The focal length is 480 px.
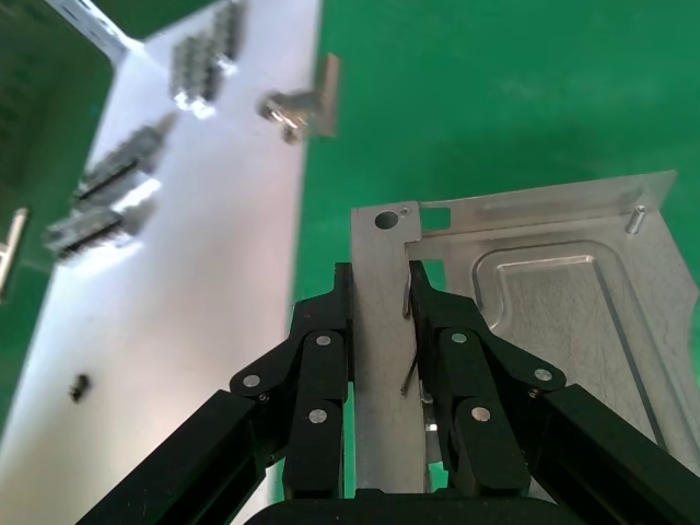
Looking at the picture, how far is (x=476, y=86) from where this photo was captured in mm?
298

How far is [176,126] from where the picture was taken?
0.653 m

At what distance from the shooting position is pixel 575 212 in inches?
7.40

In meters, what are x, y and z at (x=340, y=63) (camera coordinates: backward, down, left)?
(-0.364, -0.151, 0.007)

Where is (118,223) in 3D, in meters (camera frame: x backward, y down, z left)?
(-0.596, -0.049, 0.291)

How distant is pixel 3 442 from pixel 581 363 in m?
0.669

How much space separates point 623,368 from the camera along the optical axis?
6.38 inches

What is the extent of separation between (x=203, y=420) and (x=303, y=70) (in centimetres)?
54.7

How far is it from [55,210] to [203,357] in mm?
2336

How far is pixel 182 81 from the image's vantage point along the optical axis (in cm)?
66.5

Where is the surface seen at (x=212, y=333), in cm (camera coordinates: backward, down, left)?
(-47.6, 7.1, 13.8)

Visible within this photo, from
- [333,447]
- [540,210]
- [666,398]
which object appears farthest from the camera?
[540,210]

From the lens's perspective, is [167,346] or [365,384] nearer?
[365,384]

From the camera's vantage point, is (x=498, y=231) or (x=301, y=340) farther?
(x=498, y=231)

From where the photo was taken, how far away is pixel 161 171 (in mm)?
629

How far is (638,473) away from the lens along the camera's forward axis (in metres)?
0.081

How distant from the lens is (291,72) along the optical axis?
58.4cm

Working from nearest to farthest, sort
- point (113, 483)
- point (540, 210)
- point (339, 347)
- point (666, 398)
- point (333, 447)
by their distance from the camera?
point (333, 447), point (339, 347), point (666, 398), point (540, 210), point (113, 483)

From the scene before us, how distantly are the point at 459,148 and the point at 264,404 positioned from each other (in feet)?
0.732

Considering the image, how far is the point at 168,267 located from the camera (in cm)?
54.6

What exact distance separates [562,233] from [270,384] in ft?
0.451

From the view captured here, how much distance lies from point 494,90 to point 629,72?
0.071 meters
